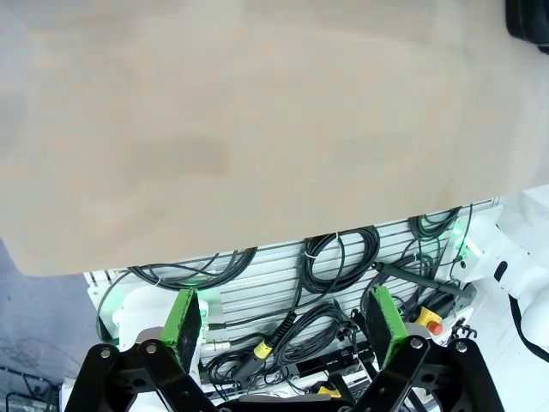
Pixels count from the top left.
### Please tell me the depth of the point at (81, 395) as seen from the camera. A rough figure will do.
about 0.07 m

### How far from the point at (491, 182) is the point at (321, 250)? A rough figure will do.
about 0.34 m

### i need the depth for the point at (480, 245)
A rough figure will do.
about 0.67 m

